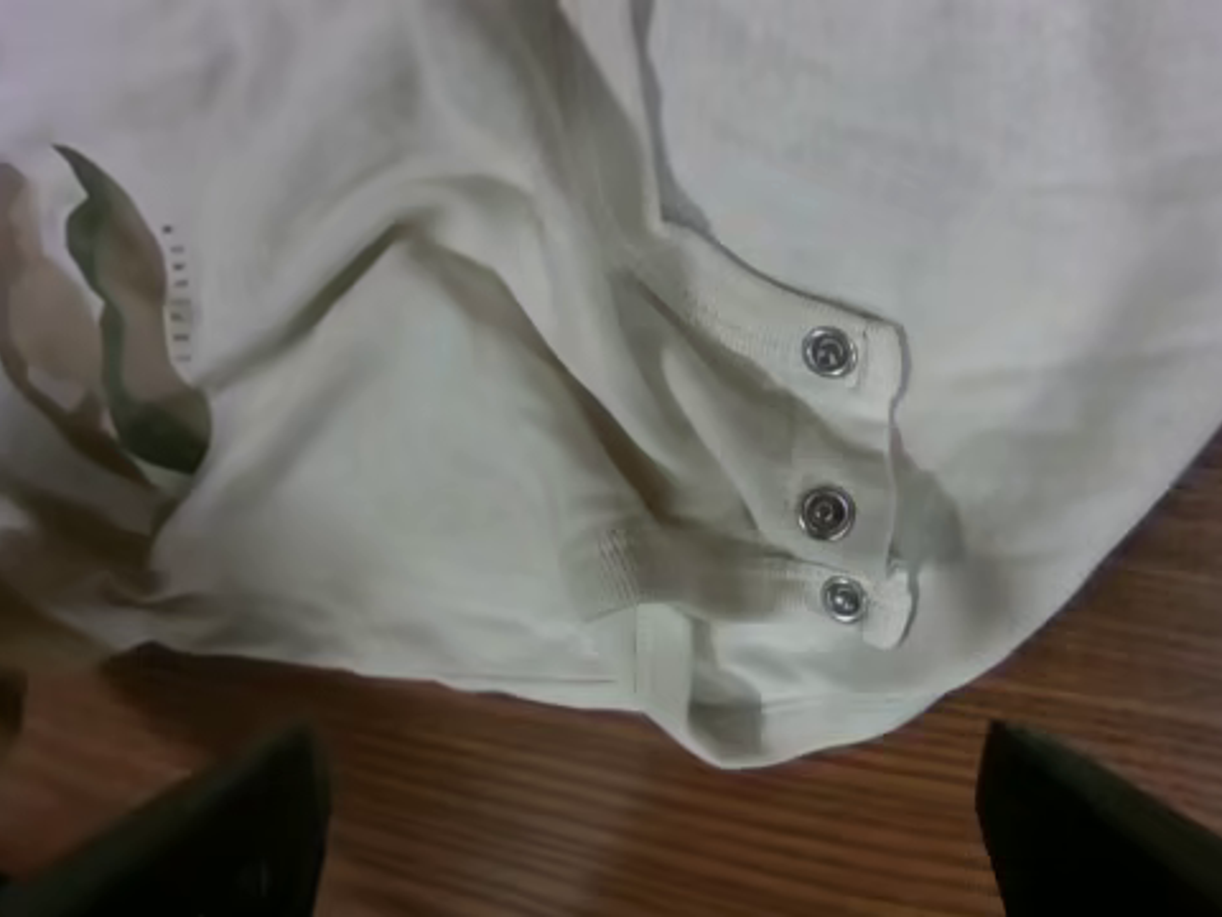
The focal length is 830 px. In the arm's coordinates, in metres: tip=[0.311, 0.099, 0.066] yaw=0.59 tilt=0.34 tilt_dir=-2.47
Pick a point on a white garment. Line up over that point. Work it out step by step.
White garment: pixel (1045, 189)
Spot straight below the gripper: (799, 484)
Gap right in the image ≈ 0.033 m
Gap up in the image ≈ 0.054 m
Image right, in the arm's axes = (cos(yaw), sin(yaw)) = (cos(0.59), sin(0.59)) = (0.831, 0.556)
Image up, in the arm's axes = (-sin(yaw), cos(yaw)) = (-0.556, 0.831)
Move = gap right × image right + gap up × image up = 0.033 × (0.831, 0.556) + 0.054 × (-0.556, 0.831) = (-0.003, 0.063) m
Target = tip + move = (0.311, 0.099) + (-0.003, 0.063) = (0.308, 0.162) m
Distance to move = √((-0.003)² + 0.063²) = 0.063 m
Already lined up (within 0.02 m)? 0.063 ≥ 0.02, so no
